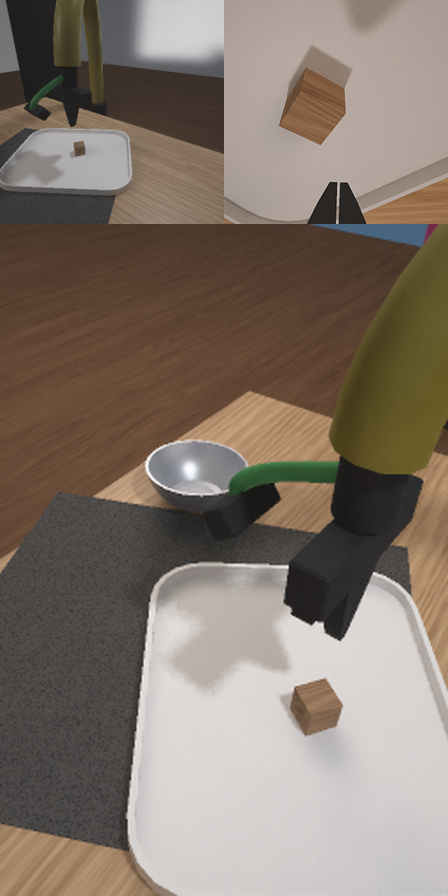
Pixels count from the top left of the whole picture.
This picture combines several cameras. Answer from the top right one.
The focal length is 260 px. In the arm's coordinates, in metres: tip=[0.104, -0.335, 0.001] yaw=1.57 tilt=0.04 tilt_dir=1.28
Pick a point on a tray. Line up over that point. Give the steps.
Tray: pixel (361, 33)
Spot straight below the gripper: (337, 112)
Error right in the image ≈ 0.013 m
Error up in the image ≈ 0.035 m
Image right, in the arm's axes = (cos(yaw), sin(yaw)) = (cos(1.57), sin(1.57)) = (0.001, 1.000)
Image up, in the arm's axes = (-sin(yaw), cos(yaw)) = (-1.000, 0.001)
Move = error right × image right + error up × image up = 0.013 × (0.001, 1.000) + 0.035 × (-1.000, 0.001) = (-0.035, 0.013) m
Target = tip + move = (0.104, -0.335) + (-0.035, 0.013) = (0.069, -0.322) m
Distance to move = √((-0.035)² + 0.013²) = 0.037 m
Already lined up (within 0.02 m)? 0.037 ≥ 0.02, so no
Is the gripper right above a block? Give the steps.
Block: pixel (313, 107)
Spot straight below the gripper: (337, 112)
Error right in the image ≈ -0.013 m
Error up in the image ≈ 0.004 m
Image right, in the arm's axes = (cos(yaw), sin(yaw)) = (cos(1.57), sin(1.57)) = (0.001, 1.000)
Image up, in the arm's axes = (-sin(yaw), cos(yaw)) = (-1.000, 0.001)
Move = error right × image right + error up × image up = -0.013 × (0.001, 1.000) + 0.004 × (-1.000, 0.001) = (-0.004, -0.013) m
Target = tip + move = (0.104, -0.335) + (-0.004, -0.013) = (0.100, -0.348) m
Distance to move = √((-0.004)² + (-0.013)²) = 0.014 m
Lined up (within 0.02 m)? 0.014 < 0.02, so yes
